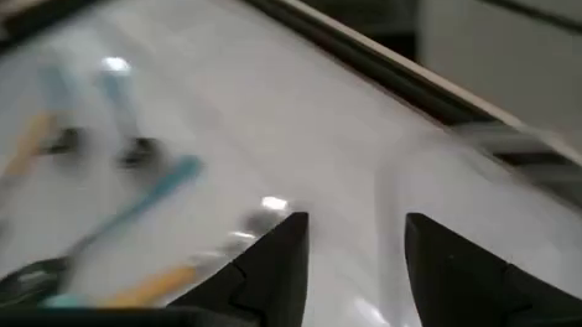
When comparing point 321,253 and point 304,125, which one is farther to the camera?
point 304,125

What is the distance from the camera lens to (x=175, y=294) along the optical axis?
0.315 m

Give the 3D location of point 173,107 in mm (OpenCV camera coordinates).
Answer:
(-126, -61, 446)

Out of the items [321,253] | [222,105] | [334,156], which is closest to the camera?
[321,253]

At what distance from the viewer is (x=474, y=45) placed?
1340mm

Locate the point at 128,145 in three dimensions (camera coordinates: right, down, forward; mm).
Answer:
(-166, -19, 424)

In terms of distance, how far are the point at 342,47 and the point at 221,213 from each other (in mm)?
214

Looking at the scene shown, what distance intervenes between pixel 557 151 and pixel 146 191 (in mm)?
354

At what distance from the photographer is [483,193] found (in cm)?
30.2

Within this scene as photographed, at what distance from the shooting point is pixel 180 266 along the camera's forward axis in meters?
0.326

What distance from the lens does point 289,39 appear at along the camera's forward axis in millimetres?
473

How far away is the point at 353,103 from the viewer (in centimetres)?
38.9

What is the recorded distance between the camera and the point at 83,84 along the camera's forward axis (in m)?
0.508

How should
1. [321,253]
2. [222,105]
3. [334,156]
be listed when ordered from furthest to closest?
[222,105] → [334,156] → [321,253]

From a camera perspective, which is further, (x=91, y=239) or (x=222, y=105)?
(x=222, y=105)

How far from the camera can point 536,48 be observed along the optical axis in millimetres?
1236

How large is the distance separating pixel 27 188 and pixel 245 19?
310 mm

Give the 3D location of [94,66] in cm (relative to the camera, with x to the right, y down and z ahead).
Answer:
(-24.9, -12.4, 52.8)

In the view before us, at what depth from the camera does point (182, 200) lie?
0.368 meters

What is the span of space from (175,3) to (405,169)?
0.428m

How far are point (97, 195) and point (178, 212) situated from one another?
0.305ft

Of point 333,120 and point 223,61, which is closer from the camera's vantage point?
point 333,120

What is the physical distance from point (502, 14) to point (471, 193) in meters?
1.303
